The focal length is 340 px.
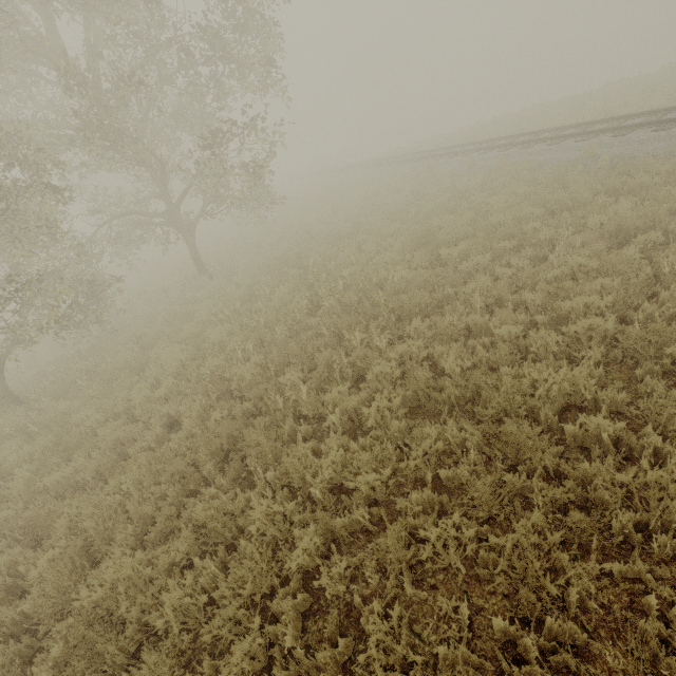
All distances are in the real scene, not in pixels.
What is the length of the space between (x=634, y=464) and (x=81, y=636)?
19.9 feet

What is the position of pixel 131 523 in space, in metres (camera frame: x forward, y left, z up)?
(5.29, 3.23, -2.90)

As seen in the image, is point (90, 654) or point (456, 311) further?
point (456, 311)

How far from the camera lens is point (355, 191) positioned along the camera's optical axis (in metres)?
21.0

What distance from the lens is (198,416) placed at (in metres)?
6.62

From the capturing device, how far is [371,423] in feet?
15.4

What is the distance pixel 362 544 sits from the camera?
153 inches

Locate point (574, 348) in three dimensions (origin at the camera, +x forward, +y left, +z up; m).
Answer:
(5.25, -3.67, -0.16)

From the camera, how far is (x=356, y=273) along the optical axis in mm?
10203

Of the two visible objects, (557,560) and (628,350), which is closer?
(557,560)

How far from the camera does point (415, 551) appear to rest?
3.21 meters

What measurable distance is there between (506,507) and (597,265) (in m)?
4.82

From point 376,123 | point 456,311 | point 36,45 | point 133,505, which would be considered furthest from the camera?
point 376,123

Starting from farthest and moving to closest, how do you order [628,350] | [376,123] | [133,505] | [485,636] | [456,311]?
[376,123] > [456,311] > [133,505] > [628,350] > [485,636]

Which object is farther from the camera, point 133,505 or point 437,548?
point 133,505

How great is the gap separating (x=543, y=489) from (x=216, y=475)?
4.59m

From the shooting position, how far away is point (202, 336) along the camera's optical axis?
9867 mm

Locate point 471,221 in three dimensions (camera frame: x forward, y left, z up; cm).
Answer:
(1023, -404, 353)

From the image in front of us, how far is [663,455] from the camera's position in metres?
3.46

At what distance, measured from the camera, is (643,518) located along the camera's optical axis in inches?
119

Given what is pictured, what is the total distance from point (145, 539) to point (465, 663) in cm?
430

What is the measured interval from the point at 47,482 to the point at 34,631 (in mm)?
2646
